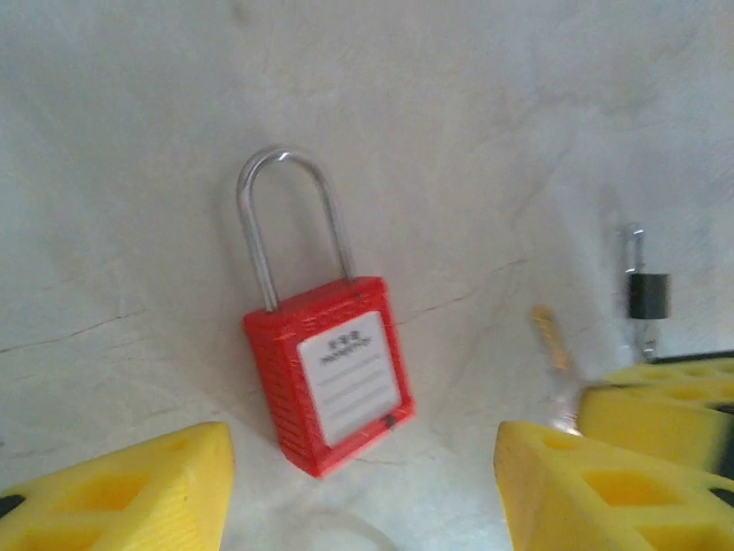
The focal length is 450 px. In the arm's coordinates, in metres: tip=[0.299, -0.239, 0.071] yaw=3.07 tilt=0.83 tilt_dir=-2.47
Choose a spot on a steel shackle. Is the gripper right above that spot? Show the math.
Steel shackle: at (273, 154)
Spot straight below the gripper: (288, 419)
Gap right in the picture ≈ 0.001 m
Gap up in the picture ≈ 0.073 m
Picture right, in the arm's axes = (cos(yaw), sin(yaw)) = (cos(3.07), sin(3.07)) = (-0.997, 0.072)
Picture up, in the arm's axes = (-sin(yaw), cos(yaw)) = (-0.072, -0.997)
Move = gap right × picture right + gap up × picture up = 0.001 × (-0.997, 0.072) + 0.073 × (-0.072, -0.997) = (-0.006, -0.073) m
New position = tip + move = (0.299, -0.239) + (-0.006, -0.073) = (0.293, -0.312) m
Distance to move = √((-0.006)² + (-0.073)²) = 0.073 m
Lined up (within 0.02 m)? 0.073 ≥ 0.02, so no
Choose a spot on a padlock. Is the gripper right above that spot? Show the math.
Padlock: at (325, 344)
Spot straight below the gripper: (288, 419)
Gap right in the picture ≈ 0.008 m
Gap up in the picture ≈ 0.019 m
Picture right, in the arm's axes = (cos(yaw), sin(yaw)) = (cos(3.07), sin(3.07)) = (-0.997, 0.072)
Picture up, in the arm's axes = (-sin(yaw), cos(yaw)) = (-0.072, -0.997)
Move = gap right × picture right + gap up × picture up = 0.008 × (-0.997, 0.072) + 0.019 × (-0.072, -0.997) = (-0.009, -0.018) m
New position = tip + move = (0.299, -0.239) + (-0.009, -0.018) = (0.290, -0.257) m
Distance to move = √((-0.009)² + (-0.018)²) = 0.02012 m
Lined up (within 0.02 m)? 0.02012 ≥ 0.02, so no
